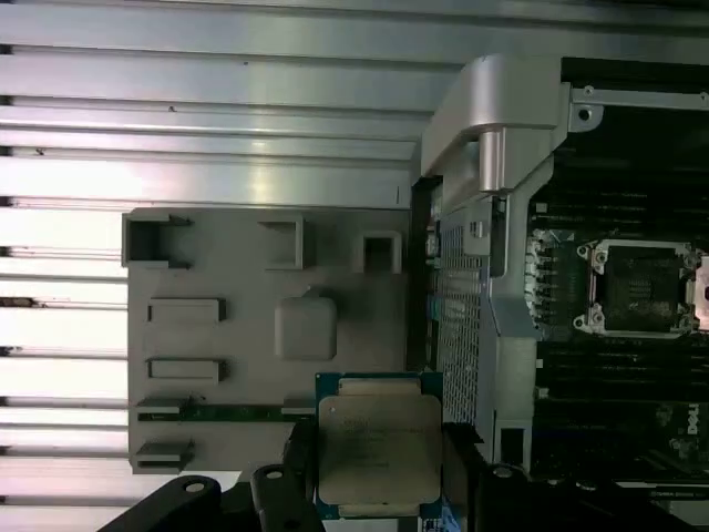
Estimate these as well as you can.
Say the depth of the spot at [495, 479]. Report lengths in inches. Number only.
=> 4
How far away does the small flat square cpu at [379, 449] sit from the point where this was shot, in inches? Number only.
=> 6
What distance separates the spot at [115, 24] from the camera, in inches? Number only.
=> 14
